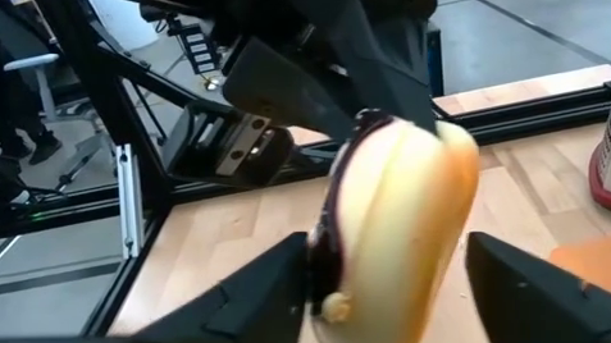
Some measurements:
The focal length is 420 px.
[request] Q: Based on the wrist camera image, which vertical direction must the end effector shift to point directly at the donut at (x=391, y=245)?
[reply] up
